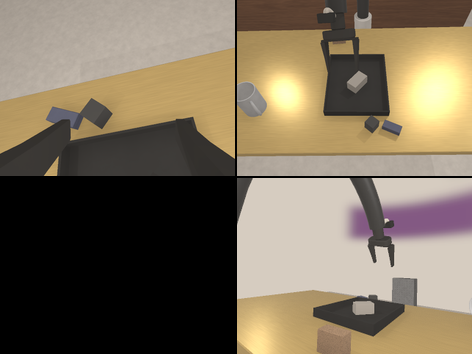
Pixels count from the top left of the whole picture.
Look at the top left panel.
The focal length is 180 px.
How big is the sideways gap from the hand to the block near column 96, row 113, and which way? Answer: left by 6.1 cm
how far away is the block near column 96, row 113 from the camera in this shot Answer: 31.9 cm
